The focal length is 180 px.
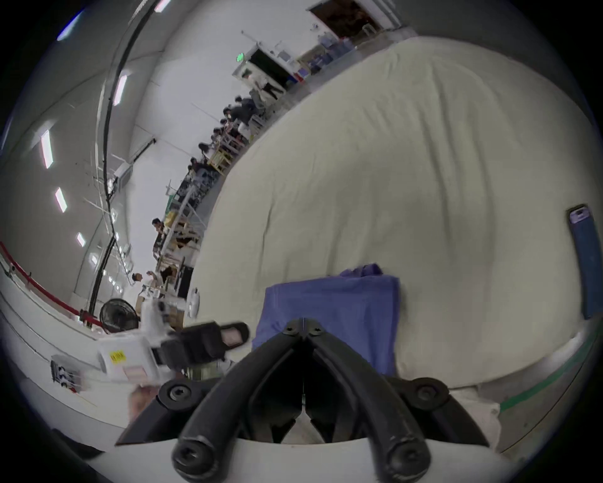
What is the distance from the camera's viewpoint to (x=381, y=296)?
215 millimetres

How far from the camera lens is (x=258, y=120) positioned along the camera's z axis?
13.290ft

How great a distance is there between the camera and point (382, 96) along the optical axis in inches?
15.91

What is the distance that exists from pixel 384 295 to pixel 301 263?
0.193 m

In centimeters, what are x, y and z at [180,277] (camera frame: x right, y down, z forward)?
(-143.0, 42.2, 176.6)

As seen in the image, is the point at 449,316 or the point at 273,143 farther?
the point at 273,143

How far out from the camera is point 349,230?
1.037 ft

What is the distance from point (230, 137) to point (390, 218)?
554.2 cm

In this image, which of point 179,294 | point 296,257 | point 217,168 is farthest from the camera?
point 217,168

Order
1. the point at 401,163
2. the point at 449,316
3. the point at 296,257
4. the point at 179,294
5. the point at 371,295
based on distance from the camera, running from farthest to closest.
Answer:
the point at 179,294
the point at 296,257
the point at 401,163
the point at 371,295
the point at 449,316

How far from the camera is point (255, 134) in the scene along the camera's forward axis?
415.2cm

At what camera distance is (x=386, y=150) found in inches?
12.70

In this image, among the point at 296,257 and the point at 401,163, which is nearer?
the point at 401,163

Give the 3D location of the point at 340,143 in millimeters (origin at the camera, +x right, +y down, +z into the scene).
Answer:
(109, -277, 450)

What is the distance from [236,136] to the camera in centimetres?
457.3

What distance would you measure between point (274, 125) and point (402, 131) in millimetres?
1126

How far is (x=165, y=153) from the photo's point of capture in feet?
21.219

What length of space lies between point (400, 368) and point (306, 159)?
58.2cm

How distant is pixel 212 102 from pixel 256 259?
25.243 ft

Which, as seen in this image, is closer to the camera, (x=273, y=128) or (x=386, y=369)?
(x=386, y=369)

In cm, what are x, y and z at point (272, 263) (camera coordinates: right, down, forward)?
(-7.2, 5.4, 44.2)

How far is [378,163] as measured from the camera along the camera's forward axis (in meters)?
0.326

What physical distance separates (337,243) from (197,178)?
6.590 m
